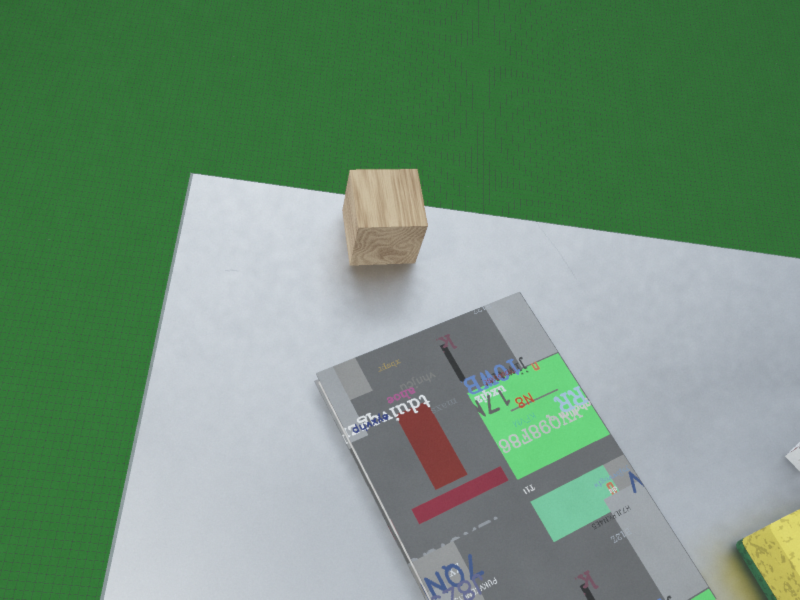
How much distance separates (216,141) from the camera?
1705mm

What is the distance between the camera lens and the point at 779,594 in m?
0.45

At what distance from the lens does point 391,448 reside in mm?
452

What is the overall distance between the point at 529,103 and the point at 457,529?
157.5 centimetres

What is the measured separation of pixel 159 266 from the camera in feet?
5.08

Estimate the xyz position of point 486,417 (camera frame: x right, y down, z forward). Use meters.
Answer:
(0.046, 0.063, 0.470)

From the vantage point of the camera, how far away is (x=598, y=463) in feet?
1.53

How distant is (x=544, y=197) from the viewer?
1.77 metres

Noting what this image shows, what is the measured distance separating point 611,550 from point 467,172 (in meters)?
1.38

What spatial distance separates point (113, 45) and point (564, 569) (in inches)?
64.26

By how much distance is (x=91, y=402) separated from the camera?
140.7 centimetres

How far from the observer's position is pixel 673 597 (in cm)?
43.8

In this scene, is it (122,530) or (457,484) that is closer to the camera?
(122,530)

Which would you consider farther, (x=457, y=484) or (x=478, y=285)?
(x=478, y=285)

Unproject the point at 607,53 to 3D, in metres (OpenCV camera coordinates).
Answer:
(0.475, -0.564, 2.016)

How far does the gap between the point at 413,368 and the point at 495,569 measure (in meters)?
0.11

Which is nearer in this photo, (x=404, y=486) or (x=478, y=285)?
(x=404, y=486)
